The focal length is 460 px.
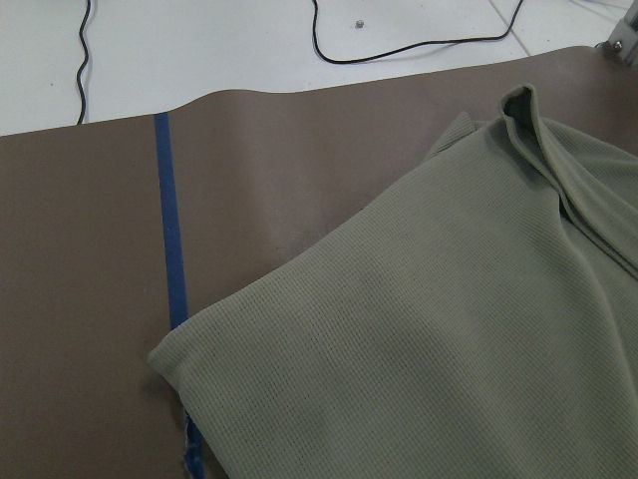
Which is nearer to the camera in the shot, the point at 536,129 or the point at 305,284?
the point at 305,284

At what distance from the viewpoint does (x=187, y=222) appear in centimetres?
29.1

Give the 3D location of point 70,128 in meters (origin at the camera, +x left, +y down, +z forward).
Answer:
(0.177, -0.081, 0.329)

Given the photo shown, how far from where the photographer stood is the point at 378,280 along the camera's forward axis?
0.878ft

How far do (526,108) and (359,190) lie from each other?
0.128 m

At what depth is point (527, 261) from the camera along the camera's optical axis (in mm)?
281

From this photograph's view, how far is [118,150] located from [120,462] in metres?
0.201

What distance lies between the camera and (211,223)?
29.1 cm

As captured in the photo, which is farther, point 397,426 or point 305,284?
point 305,284

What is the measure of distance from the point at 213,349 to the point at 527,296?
0.180 meters

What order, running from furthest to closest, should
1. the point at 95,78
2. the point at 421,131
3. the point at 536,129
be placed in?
the point at 95,78 → the point at 421,131 → the point at 536,129

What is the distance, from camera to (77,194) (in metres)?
0.301

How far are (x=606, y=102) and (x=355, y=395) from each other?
0.300 meters

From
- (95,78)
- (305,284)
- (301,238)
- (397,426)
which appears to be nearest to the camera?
(397,426)

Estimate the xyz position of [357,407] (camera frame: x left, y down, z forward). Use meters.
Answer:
(-0.019, 0.084, 0.235)

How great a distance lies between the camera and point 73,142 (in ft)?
1.060

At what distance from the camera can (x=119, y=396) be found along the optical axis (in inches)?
9.31

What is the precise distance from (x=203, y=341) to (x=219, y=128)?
0.163 m

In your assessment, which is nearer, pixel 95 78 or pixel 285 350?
pixel 285 350

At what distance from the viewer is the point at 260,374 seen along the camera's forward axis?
0.239 m

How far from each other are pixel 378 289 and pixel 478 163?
0.403ft

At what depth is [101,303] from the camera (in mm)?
262

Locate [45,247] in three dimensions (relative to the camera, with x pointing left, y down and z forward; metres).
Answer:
(0.166, 0.004, 0.280)
